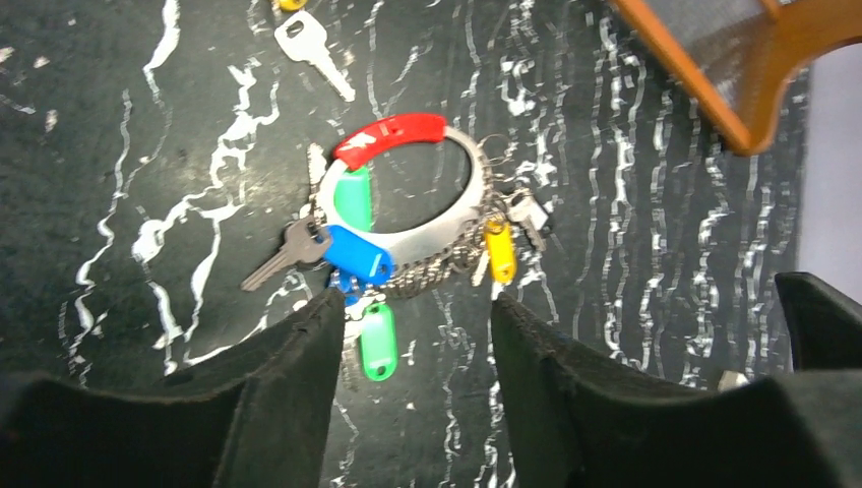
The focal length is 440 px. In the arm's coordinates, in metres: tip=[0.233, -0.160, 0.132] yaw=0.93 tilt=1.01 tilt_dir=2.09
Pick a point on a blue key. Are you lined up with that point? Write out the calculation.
Blue key: at (363, 261)
Going straight down, the gripper lands at: (308, 282)
Offset right in the image ≈ 0.024 m
Offset up in the image ≈ 0.012 m
Image right, in the arm's axes = (cos(yaw), sin(yaw)) = (cos(0.93), sin(0.93)) = (0.598, 0.802)
Image up, in the arm's axes = (-sin(yaw), cos(yaw)) = (-0.802, 0.598)
Move = offset right × image right + offset up × image up = 0.024 × (0.598, 0.802) + 0.012 × (-0.802, 0.598) = (0.005, 0.026) m
New position = tip + move = (0.233, -0.160) + (0.005, 0.026) = (0.238, -0.134) m
Distance to move = √(0.005² + 0.026²) = 0.026 m
Lined up (within 0.02 m)? 0.026 ≥ 0.02, so no
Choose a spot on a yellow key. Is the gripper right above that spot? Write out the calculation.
Yellow key: at (498, 229)
Going straight down, the gripper lands at: (308, 282)
Offset right in the image ≈ 0.136 m
Offset up in the image ≈ 0.034 m
Image right, in the arm's axes = (cos(yaw), sin(yaw)) = (cos(0.93), sin(0.93)) = (0.598, 0.802)
Image up, in the arm's axes = (-sin(yaw), cos(yaw)) = (-0.802, 0.598)
Move = offset right × image right + offset up × image up = 0.136 × (0.598, 0.802) + 0.034 × (-0.802, 0.598) = (0.054, 0.129) m
New position = tip + move = (0.233, -0.160) + (0.054, 0.129) = (0.287, -0.031) m
Distance to move = √(0.054² + 0.129²) = 0.140 m
Lined up (within 0.02 m)? 0.140 ≥ 0.02, so no
